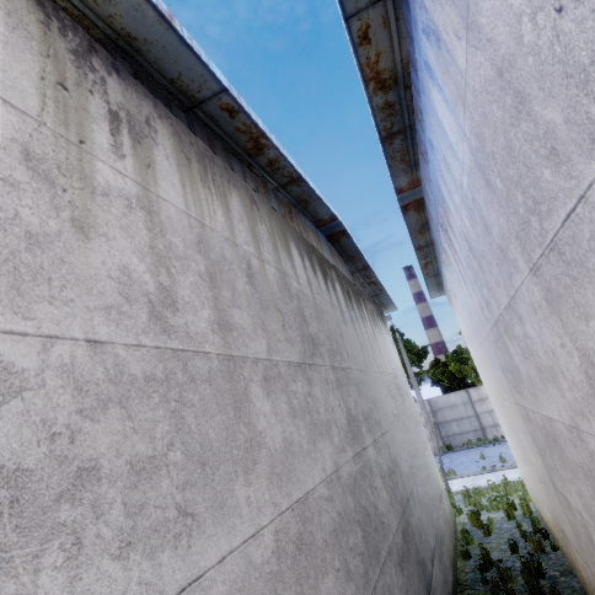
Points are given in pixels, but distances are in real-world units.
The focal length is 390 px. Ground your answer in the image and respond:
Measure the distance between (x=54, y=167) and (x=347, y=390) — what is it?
584 cm

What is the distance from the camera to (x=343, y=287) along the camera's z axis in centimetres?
1033

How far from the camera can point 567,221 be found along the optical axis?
2.28 metres

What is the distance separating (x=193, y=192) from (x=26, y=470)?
2.95 meters

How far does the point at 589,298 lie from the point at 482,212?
200cm

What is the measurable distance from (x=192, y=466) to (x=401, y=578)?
5.20 meters

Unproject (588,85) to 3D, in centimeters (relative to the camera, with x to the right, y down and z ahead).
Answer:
(114, -84, 156)

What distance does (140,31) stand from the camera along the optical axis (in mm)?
3267

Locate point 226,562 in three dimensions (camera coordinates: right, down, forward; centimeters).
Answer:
(-47, 171, 268)

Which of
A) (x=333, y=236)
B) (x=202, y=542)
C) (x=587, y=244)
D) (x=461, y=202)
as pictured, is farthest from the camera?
(x=333, y=236)

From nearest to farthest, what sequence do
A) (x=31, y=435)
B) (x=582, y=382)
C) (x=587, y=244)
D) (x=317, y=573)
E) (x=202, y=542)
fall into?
(x=31, y=435), (x=587, y=244), (x=202, y=542), (x=582, y=382), (x=317, y=573)

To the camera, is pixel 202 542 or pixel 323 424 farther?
pixel 323 424

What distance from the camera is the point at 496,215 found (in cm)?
373

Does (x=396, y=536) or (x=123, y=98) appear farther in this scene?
(x=396, y=536)

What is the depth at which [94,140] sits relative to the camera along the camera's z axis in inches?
107

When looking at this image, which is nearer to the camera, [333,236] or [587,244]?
[587,244]

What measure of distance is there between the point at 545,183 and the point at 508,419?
10.3 m

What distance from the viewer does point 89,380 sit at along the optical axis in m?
2.08

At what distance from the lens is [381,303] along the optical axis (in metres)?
16.2

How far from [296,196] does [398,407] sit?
24.1ft

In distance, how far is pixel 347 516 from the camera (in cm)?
501

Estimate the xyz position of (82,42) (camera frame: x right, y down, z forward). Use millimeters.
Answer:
(-1758, -2089, 2968)

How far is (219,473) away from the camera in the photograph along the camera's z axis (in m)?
2.90
